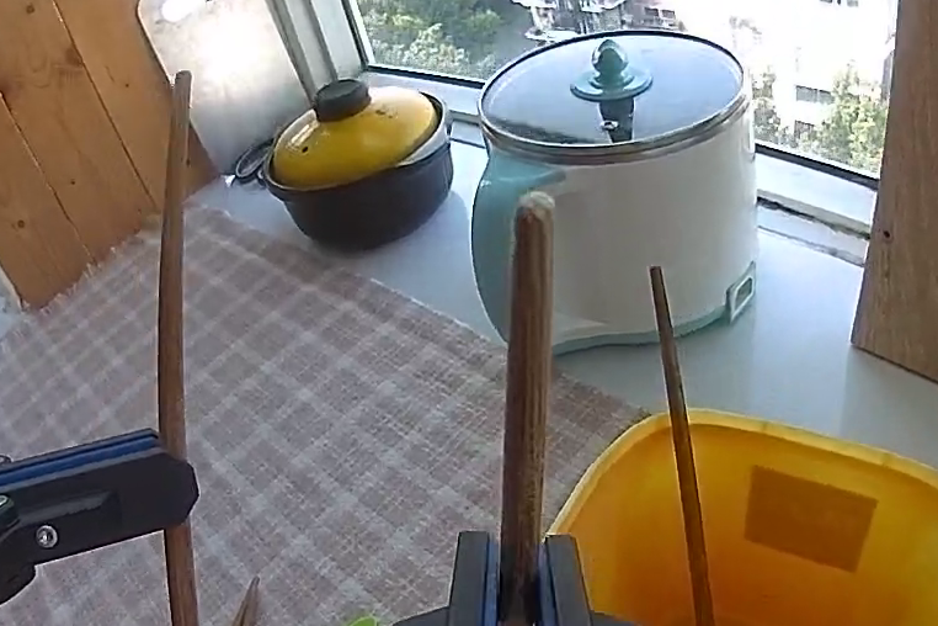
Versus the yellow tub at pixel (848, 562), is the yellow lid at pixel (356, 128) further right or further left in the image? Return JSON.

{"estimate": "left"}

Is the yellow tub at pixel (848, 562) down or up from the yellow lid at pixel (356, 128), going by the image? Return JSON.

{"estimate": "down"}

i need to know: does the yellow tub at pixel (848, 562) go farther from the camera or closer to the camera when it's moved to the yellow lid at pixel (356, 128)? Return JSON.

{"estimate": "farther"}

